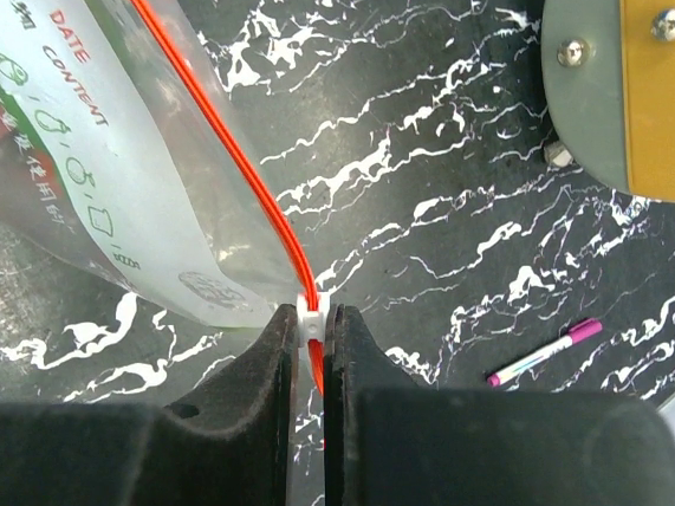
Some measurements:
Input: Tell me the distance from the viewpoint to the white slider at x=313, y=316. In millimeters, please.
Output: 138
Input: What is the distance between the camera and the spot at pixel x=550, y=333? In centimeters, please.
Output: 48.6
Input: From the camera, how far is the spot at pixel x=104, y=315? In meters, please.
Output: 0.322
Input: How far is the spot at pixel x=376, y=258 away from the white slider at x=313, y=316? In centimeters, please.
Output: 26.3
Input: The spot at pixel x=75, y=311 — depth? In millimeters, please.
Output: 314
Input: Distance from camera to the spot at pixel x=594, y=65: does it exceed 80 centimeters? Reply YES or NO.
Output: NO
